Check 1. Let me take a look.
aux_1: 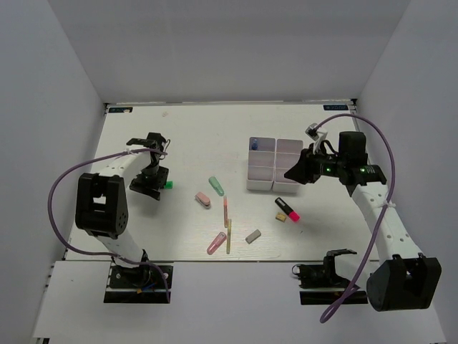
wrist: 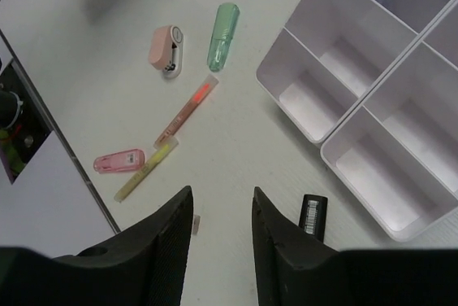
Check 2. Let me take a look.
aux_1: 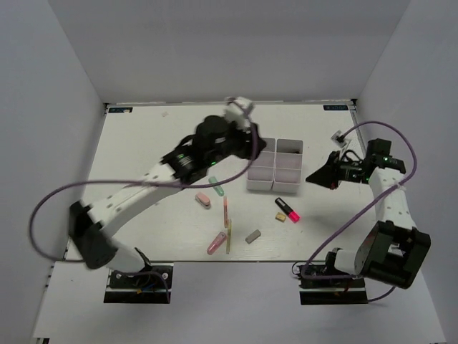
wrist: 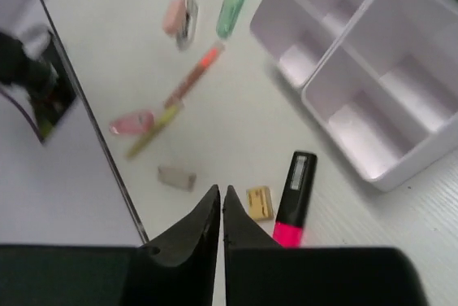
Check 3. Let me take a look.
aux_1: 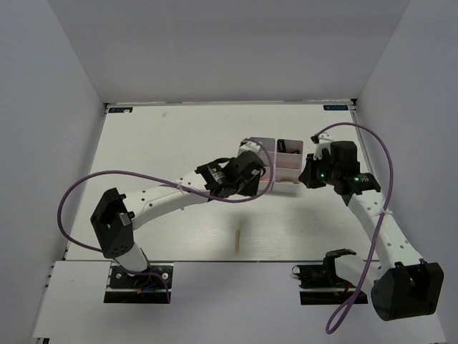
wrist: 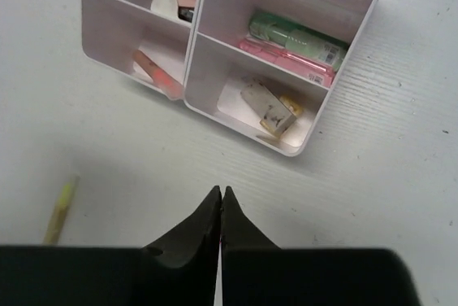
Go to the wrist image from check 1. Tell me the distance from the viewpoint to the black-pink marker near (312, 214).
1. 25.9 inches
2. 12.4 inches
2.

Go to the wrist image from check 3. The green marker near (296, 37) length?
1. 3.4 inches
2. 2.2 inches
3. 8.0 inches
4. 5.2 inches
1.

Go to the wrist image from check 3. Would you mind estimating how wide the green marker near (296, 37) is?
0.9 inches.

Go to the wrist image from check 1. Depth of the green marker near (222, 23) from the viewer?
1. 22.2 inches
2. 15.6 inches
2.

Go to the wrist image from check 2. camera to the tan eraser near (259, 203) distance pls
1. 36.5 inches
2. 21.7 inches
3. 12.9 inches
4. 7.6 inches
3.

